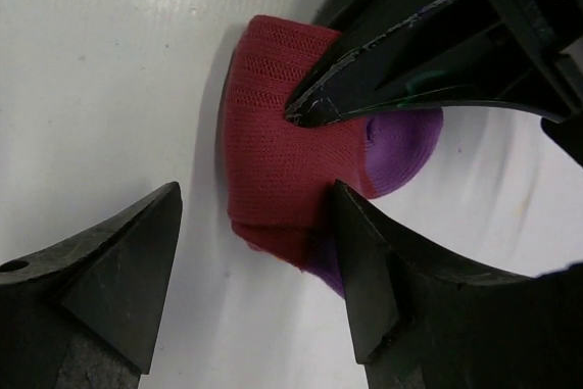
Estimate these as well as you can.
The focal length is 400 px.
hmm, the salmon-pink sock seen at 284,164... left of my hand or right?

Right.

